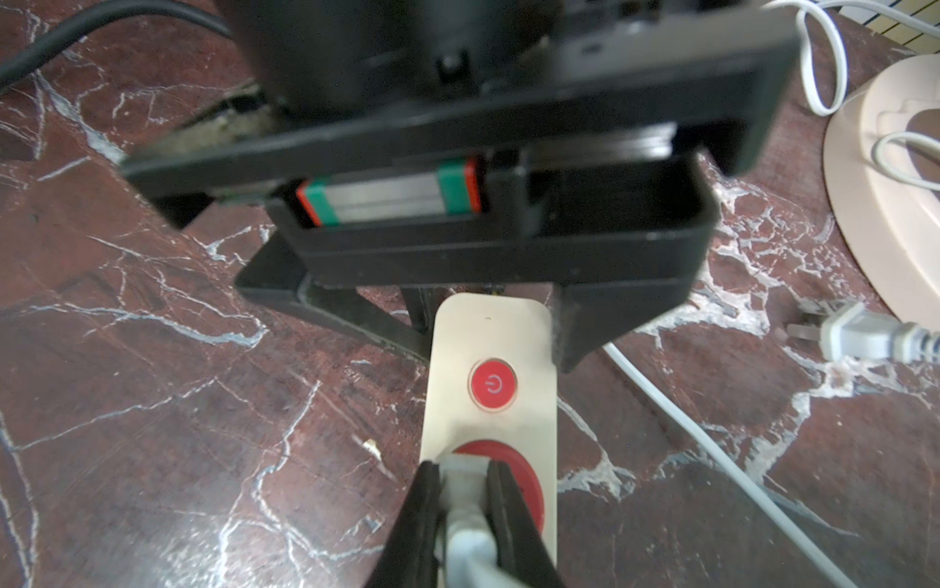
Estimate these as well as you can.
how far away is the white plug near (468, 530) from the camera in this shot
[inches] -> 2.6
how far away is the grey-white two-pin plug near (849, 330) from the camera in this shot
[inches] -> 5.7
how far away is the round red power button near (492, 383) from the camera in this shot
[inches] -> 4.5
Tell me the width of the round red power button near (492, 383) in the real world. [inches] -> 0.6
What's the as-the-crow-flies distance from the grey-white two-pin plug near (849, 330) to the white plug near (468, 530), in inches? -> 7.5
